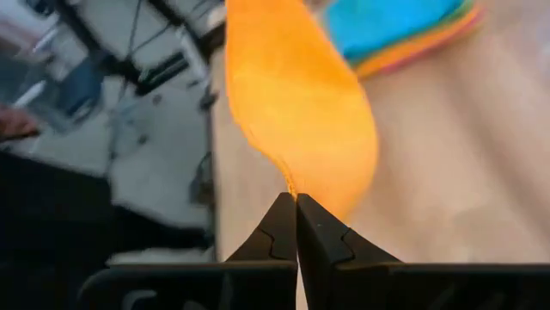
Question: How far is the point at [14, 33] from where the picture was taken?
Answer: about 339.8cm

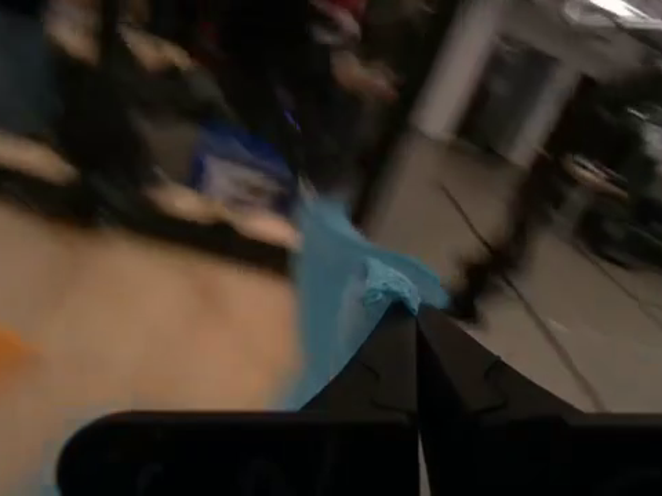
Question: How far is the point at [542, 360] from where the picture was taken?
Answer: about 233.9cm

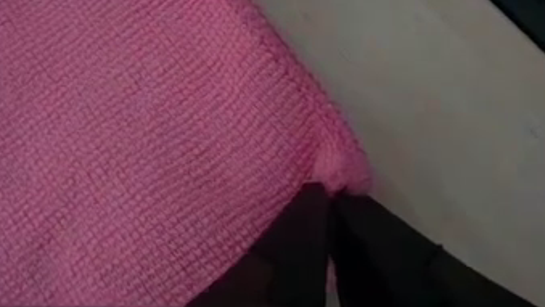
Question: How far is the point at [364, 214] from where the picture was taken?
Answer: about 8.9cm

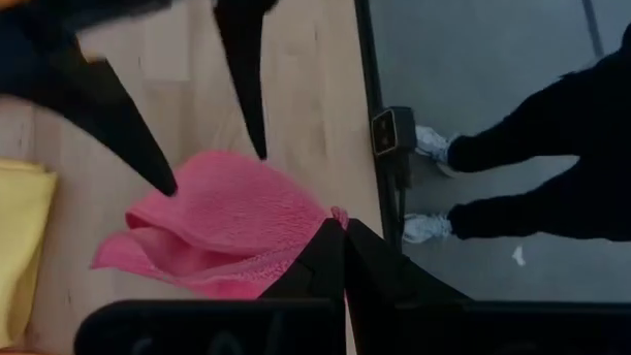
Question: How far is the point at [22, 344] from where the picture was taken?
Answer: about 26.4cm

